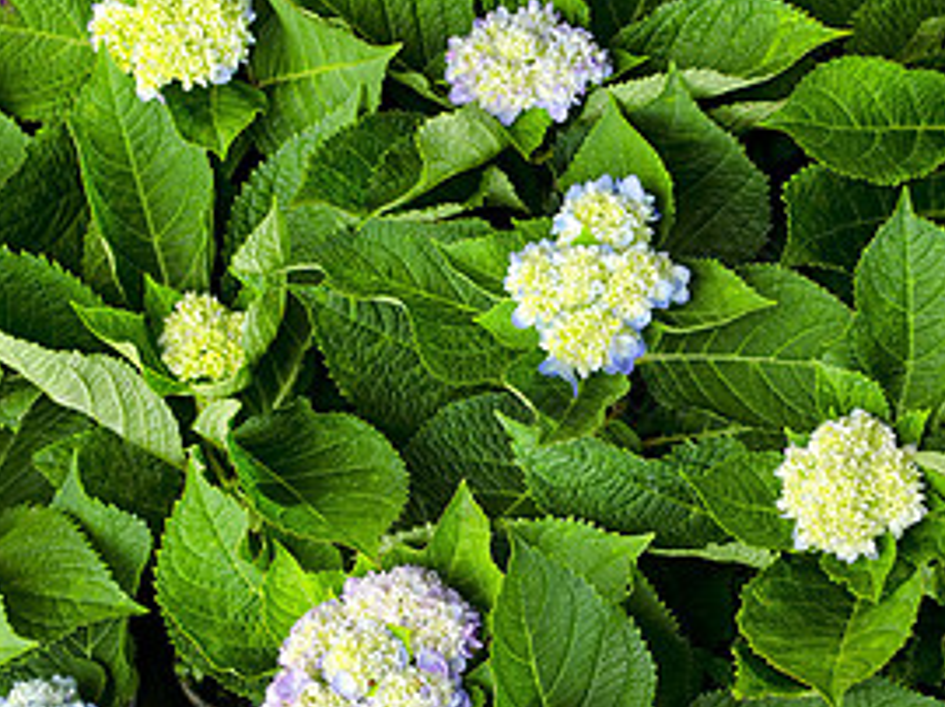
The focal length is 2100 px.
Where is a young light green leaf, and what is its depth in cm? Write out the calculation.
Position in the image: (145, 183)
Edges: (99, 61), (187, 288)
Span in pixels = √((187 − 99)² + (288 − 61)²) = 243 px
Real span ≈ 15.1 cm
Depth = focal length × real span / span in pixels = 2100 × 15.1 / 243 = 130.5 cm
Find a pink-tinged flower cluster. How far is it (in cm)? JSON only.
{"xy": [372, 673], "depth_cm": 112.5}
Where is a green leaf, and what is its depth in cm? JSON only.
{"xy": [561, 670], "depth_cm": 112.7}
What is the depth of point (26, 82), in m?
1.372
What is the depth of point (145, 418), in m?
1.279
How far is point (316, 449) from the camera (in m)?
1.248
